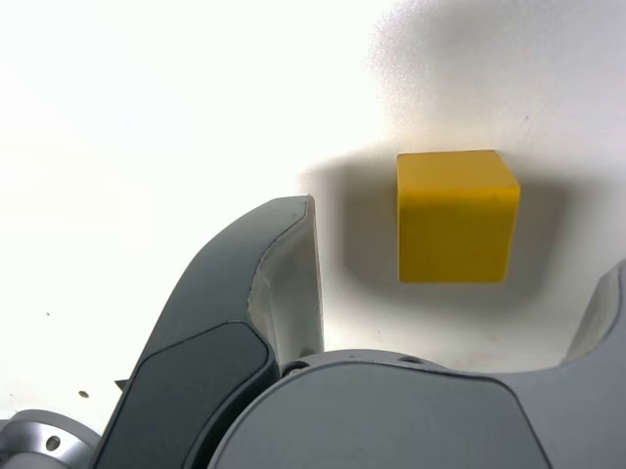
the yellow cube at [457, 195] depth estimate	13 centimeters
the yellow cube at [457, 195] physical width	4 centimeters
